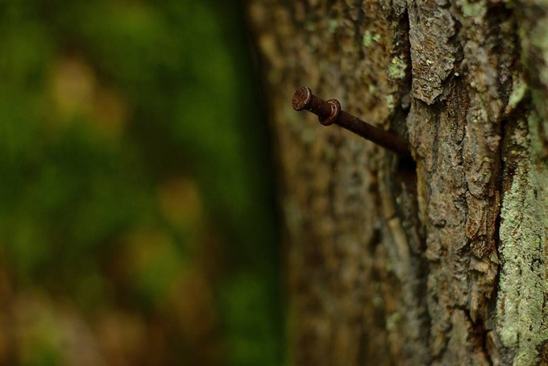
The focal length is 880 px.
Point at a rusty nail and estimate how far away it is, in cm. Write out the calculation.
Position in the image: (346, 121)
Edges: (294, 94), (412, 158)
Span in the image = sqrt((412 - 294)^2 + (158 - 94)^2) = 134 px
True span ≈ 4.2 cm
Distance from the camera = focal length * true span / span in the image = 880 * 4.2 / 134 = 27.6 cm
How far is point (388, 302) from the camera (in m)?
0.331
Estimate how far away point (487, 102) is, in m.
0.262
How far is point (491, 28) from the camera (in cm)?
25.5
